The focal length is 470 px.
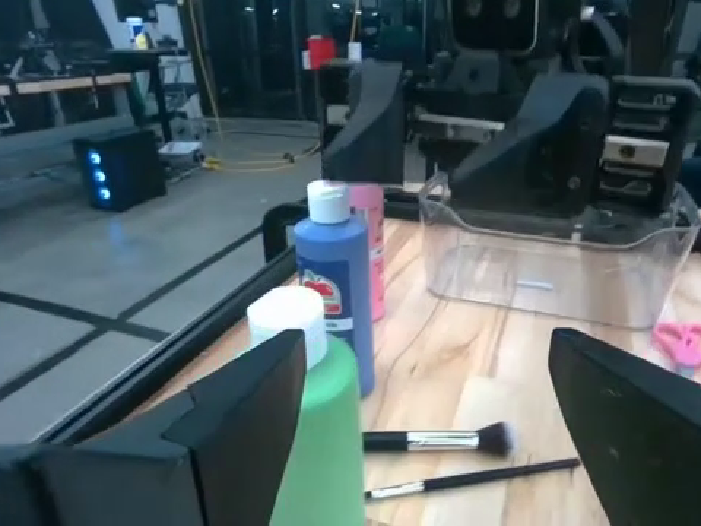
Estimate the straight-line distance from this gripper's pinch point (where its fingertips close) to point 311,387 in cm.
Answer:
7.6

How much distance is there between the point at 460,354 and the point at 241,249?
2.361m

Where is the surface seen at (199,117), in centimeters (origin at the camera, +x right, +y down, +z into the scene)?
(-149.2, -144.7, 486.3)

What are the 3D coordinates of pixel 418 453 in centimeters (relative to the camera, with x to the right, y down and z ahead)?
(4.5, 12.6, 30.8)

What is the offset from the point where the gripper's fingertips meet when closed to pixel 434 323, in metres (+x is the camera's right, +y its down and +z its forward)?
(0.061, 0.038, 0.342)

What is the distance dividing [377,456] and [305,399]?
16.3 cm

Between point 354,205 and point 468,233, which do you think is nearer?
point 354,205

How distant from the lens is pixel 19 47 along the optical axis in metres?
3.311

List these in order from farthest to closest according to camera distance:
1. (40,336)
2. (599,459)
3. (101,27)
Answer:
1. (101,27)
2. (40,336)
3. (599,459)

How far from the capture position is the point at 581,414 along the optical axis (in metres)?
0.089

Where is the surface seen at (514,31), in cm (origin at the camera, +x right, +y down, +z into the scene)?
(7.4, -10.4, 20.6)

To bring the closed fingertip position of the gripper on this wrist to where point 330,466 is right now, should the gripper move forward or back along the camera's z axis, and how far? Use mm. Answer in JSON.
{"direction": "forward", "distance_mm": 76}

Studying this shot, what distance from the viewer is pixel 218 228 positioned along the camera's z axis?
294.6 centimetres

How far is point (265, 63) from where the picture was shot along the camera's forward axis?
4924mm

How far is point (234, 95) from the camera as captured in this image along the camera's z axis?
16.727 feet

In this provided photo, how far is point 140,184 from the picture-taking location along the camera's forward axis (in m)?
3.432

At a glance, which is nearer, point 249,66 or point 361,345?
point 361,345

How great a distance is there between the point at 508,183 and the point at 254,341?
108 millimetres

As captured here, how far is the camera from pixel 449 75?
0.225 metres

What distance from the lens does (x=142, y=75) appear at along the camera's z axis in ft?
12.726

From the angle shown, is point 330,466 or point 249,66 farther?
point 249,66

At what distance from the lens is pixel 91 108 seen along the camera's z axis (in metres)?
3.498

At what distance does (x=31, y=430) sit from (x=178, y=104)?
3593mm

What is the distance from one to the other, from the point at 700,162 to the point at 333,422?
222.2 cm

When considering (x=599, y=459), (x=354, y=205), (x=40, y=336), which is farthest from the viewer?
(x=40, y=336)

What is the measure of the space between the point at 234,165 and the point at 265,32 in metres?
1.613

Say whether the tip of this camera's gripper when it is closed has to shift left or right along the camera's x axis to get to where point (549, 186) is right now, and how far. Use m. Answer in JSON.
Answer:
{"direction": "right", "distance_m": 0.063}
